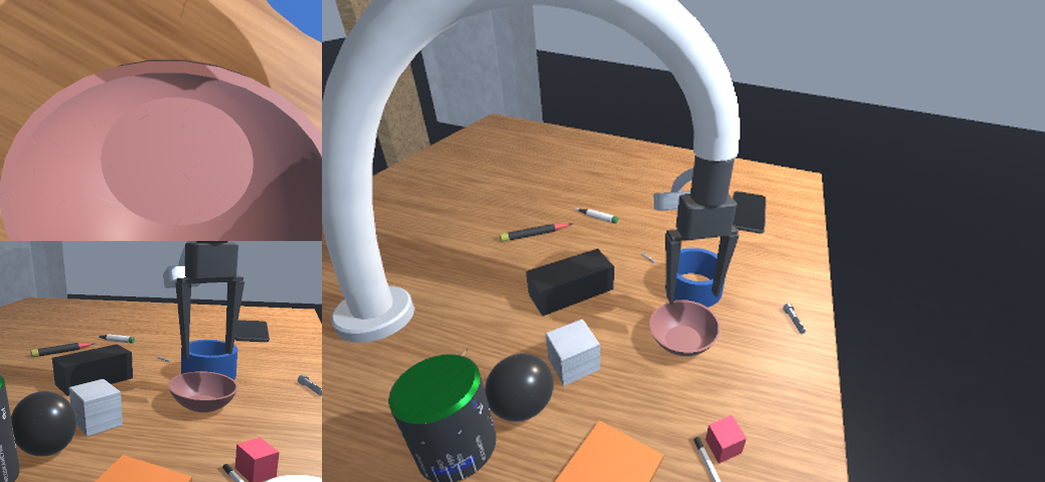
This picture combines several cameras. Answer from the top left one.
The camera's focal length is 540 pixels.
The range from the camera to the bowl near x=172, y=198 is 18 centimetres.
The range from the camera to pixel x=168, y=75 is 15 centimetres.
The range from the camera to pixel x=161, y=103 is 17 centimetres.
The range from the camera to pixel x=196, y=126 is 17 centimetres.
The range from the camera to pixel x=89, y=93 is 15 centimetres.
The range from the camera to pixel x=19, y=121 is 18 centimetres.
